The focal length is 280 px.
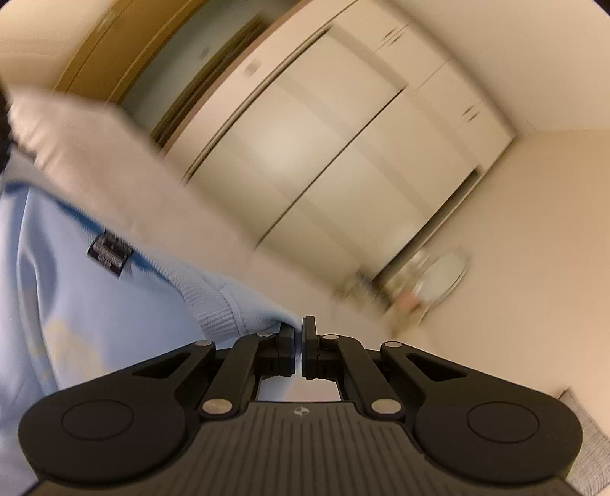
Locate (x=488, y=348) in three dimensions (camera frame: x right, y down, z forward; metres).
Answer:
(0.693, 0.339, 0.873)

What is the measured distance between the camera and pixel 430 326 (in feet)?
3.839

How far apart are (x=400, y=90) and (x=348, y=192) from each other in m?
0.788

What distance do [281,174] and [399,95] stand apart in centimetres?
95.1

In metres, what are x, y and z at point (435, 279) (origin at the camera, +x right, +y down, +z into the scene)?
(0.662, 0.104, 1.343)

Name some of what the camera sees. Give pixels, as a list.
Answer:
- garment [95,305]

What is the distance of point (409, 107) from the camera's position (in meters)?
1.566

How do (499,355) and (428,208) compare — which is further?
(428,208)

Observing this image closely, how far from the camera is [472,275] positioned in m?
1.169

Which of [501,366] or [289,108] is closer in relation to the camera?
[501,366]

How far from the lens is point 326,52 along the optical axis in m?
1.496

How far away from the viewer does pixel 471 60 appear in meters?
1.285

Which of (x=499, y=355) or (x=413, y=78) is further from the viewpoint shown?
(x=413, y=78)

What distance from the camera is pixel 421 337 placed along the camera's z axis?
3.832 feet

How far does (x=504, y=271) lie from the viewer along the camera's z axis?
1030 millimetres

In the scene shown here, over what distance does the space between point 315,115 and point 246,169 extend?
0.561 meters

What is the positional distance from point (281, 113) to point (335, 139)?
0.385 metres

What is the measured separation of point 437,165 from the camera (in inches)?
65.41
